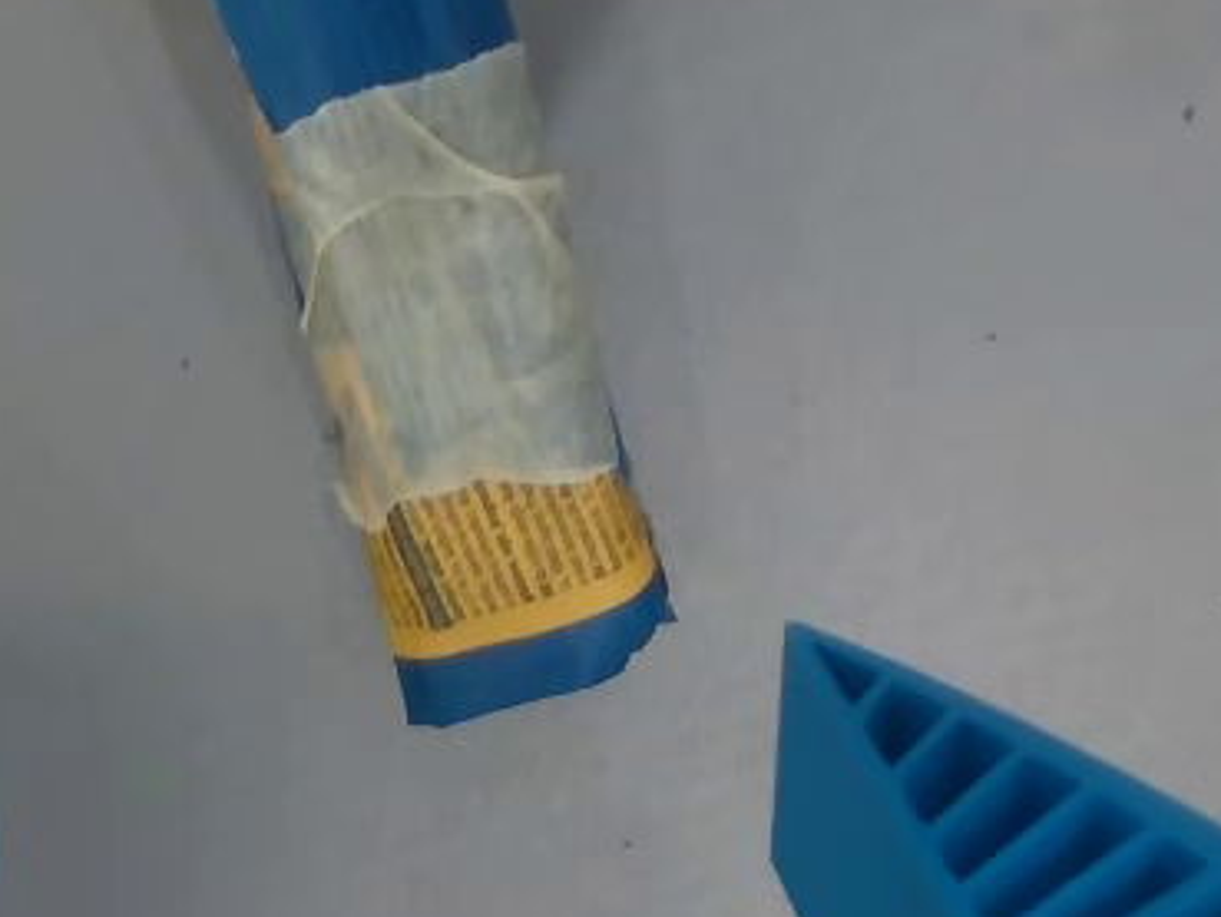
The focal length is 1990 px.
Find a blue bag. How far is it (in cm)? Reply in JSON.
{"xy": [431, 283], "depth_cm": 25.5}
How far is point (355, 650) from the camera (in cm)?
30.7
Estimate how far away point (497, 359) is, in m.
0.260
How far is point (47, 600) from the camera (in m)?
0.304
